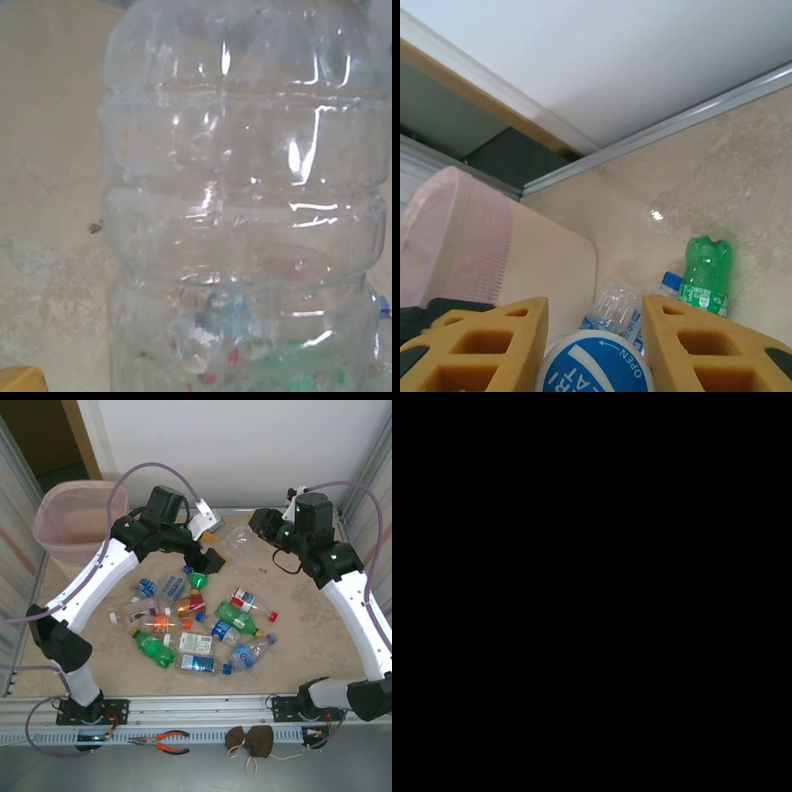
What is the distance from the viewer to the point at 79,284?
1.422 ft

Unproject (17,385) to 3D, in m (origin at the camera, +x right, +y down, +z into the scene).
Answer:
(-0.032, 0.035, 0.086)

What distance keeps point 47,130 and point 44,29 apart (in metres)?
0.175

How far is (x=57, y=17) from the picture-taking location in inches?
25.04

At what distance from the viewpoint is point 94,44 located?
0.613 metres

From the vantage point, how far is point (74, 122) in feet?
1.768

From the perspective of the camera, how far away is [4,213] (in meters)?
0.470

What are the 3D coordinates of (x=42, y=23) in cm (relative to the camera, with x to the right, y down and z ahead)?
(-19.9, -22.6, 62.9)

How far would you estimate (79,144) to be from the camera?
0.522 metres

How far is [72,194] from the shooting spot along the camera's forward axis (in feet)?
1.597

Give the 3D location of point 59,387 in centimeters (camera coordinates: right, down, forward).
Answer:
(-11.2, 15.9, 38.3)

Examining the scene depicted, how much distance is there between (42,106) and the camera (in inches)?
21.68

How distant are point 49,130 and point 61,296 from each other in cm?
19.8

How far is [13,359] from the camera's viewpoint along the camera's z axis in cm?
39.5
